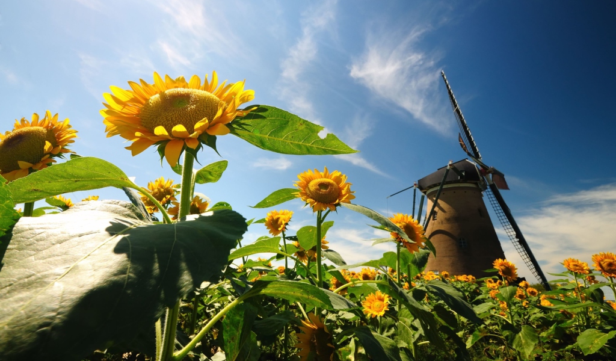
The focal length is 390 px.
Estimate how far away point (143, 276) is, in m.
0.346
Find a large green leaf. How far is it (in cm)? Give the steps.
Position in the image: (285, 133)
Edges: (227, 125), (357, 151)
Span in pixels = sqrt((357 - 227)**2 + (151 - 125)**2) = 133 px
Actual span ~ 19.4 cm
Depth = focal length * actual span / span in pixels = 390 * 19.4 / 133 = 56.9 cm
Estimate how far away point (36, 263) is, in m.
0.347
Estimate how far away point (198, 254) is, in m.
0.376
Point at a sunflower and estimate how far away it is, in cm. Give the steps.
Position in the image: (173, 112)
Edges: (103, 121), (253, 98)
Span in pixels = sqrt((253 - 103)**2 + (121 - 98)**2) = 152 px
Actual span ~ 23.2 cm
Depth = focal length * actual span / span in pixels = 390 * 23.2 / 152 = 59.5 cm
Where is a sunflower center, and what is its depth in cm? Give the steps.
Position in the image: (178, 109)
Edges: (140, 115), (221, 101)
Span in pixels = sqrt((221 - 140)**2 + (115 - 101)**2) = 82 px
Actual span ~ 12.5 cm
Depth = focal length * actual span / span in pixels = 390 * 12.5 / 82 = 59.5 cm
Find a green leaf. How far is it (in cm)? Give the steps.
Position in the image: (68, 180)
Edges: (9, 189), (121, 171)
Span in pixels = sqrt((121 - 9)**2 + (189 - 171)**2) = 113 px
Actual span ~ 14.6 cm
Depth = focal length * actual span / span in pixels = 390 * 14.6 / 113 = 50.4 cm
